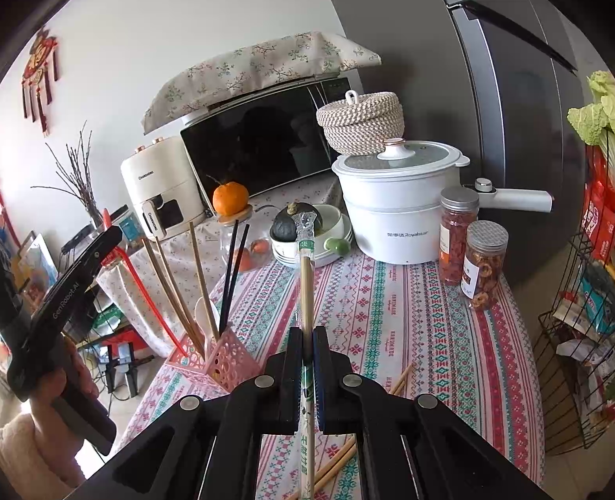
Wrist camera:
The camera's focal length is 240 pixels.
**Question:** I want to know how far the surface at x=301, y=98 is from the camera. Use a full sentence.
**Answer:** From where the picture was taken, the surface at x=301, y=98 is about 51.7 cm away.

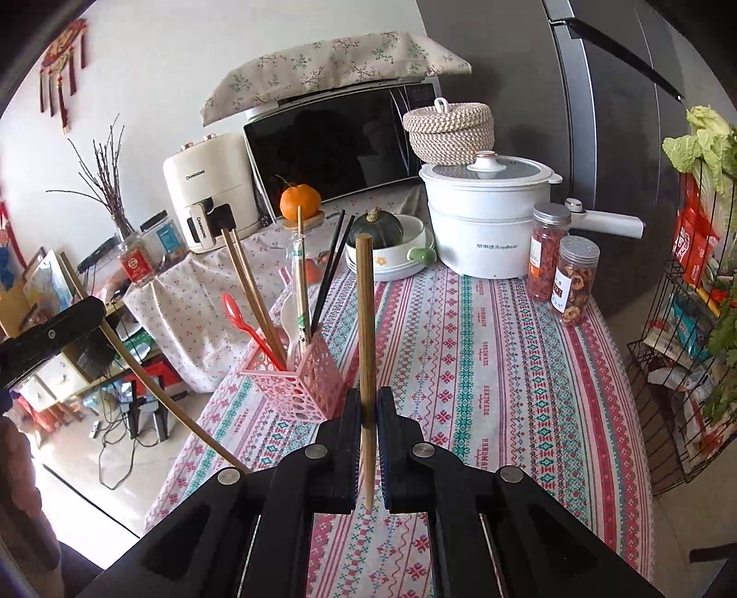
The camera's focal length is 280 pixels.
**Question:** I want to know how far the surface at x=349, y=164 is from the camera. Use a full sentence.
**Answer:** From where the picture was taken, the surface at x=349, y=164 is about 57.0 cm away.

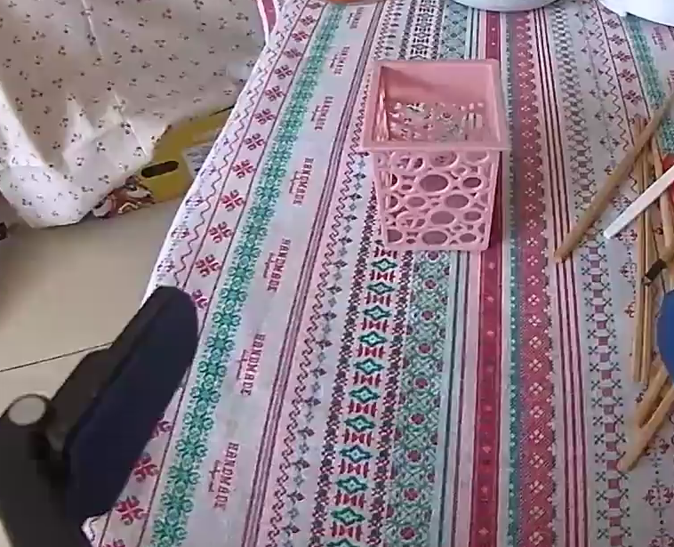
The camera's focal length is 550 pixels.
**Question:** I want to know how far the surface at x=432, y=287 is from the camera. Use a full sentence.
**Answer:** From where the picture was taken, the surface at x=432, y=287 is about 33.2 cm away.

